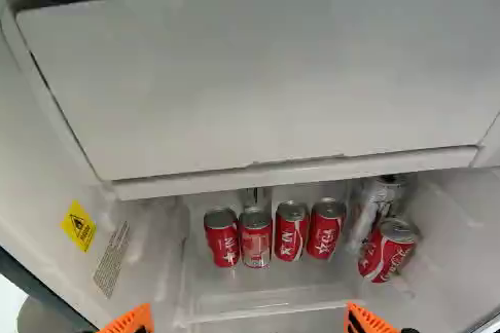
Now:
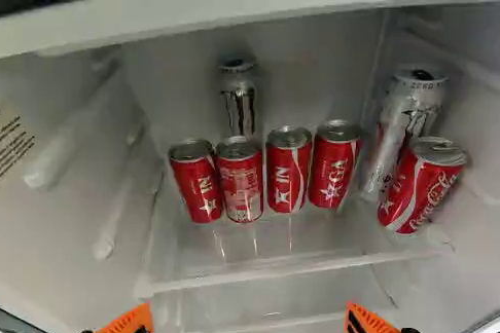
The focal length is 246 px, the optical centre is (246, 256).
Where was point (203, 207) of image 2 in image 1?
[225, 257]
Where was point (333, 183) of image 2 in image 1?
[325, 243]
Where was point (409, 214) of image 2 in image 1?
[380, 270]
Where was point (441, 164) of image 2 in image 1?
[399, 242]
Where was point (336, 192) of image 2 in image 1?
[327, 248]
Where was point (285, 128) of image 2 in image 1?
[290, 202]
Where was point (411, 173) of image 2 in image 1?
[379, 244]
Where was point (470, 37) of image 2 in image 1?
hidden
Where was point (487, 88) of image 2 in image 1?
[431, 192]
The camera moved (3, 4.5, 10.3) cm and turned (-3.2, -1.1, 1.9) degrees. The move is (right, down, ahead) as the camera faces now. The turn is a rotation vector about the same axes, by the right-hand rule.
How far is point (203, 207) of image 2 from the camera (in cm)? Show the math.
In image 1: (225, 257)
Lens distortion: small
Without the rotation = (225, 257) rotated by (3.2, 1.1, -1.9) degrees = (230, 244)
Disparity in y = 244 - 207 = 37 px
Pixels from centre = 244 - 256 = -12 px
Depth = (focal length × move down - pixels from centre × move ahead) / disparity = (246 × 4.5 - (-12) × 10.3) / 37 = (1107 - (-123.6)) / 37 = 1230.6 / 37 = 33.3 cm
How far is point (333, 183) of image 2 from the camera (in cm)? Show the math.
In image 1: (325, 243)
Lens distortion: small
Without the rotation = (325, 243) rotated by (3.2, 1.1, -1.9) degrees = (330, 226)
Disparity in y = 226 - 183 = 43 px
Pixels from centre = 226 - 256 = -30 px
Depth = (focal length × move down - pixels from centre × move ahead) / disparity = (246 × 4.5 - (-30) × 10.3) / 43 = (1107 - (-309)) / 43 = 1416 / 43 = 32.9 cm
